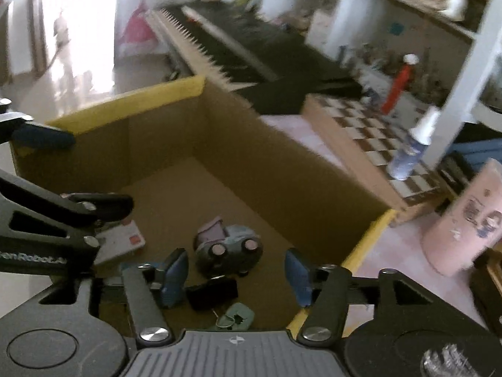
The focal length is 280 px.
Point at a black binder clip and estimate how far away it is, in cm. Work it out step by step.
Pixel: (212, 293)
Opposite edges: (188, 302), (237, 285)
Apparent size = √((237 − 188)² + (302 − 285)²) = 52 px
True size ≈ 4.5 cm
Depth = focal length × true size ÷ apparent size = 280 × 4.5 ÷ 52 = 24.2 cm
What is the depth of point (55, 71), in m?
2.104
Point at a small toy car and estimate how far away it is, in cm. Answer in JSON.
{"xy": [228, 247], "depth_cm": 23.9}
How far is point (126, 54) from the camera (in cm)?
224.1
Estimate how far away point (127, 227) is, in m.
0.261
